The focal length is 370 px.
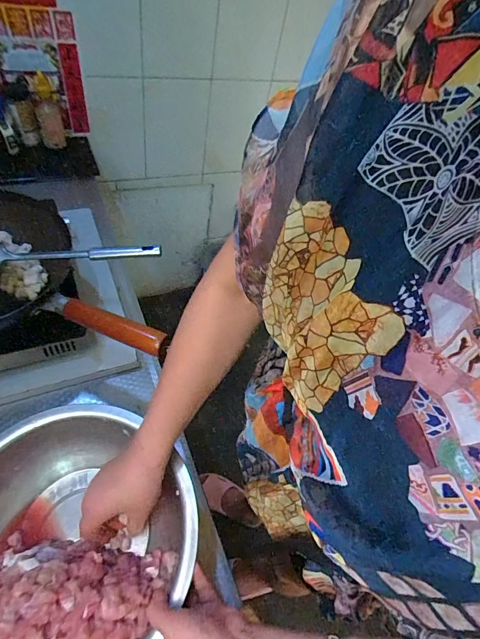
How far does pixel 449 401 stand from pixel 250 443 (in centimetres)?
27.9

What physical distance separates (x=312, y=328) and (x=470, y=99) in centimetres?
12.7

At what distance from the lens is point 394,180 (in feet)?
0.59

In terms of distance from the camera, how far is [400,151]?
0.17 metres

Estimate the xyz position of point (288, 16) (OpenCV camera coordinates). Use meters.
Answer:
(0.146, -0.915, 1.126)

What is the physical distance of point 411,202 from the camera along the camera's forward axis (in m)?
0.18

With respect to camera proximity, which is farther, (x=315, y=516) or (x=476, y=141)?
(x=315, y=516)

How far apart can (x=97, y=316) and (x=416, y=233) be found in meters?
0.42

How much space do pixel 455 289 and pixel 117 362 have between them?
0.56 meters

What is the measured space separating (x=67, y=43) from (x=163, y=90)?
29.3 centimetres

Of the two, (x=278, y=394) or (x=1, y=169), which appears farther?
(x=1, y=169)

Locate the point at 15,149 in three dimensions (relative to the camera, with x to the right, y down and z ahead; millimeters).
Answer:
(-569, -431, 947)

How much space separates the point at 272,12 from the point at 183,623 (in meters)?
1.47

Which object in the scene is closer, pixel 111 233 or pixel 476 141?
pixel 476 141

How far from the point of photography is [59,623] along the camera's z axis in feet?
1.18

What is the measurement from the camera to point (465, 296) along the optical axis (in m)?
0.17

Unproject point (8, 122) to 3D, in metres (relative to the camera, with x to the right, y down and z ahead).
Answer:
(-0.550, -0.467, 0.887)

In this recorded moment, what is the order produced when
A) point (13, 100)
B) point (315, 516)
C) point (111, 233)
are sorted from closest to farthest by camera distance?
1. point (315, 516)
2. point (13, 100)
3. point (111, 233)

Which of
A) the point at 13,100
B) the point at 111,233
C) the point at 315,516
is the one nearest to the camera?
the point at 315,516

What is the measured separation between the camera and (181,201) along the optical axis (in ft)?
4.54

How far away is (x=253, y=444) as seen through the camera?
41.5 centimetres

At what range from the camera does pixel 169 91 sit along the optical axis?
3.666 ft

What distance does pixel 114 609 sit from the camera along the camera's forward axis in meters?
0.38
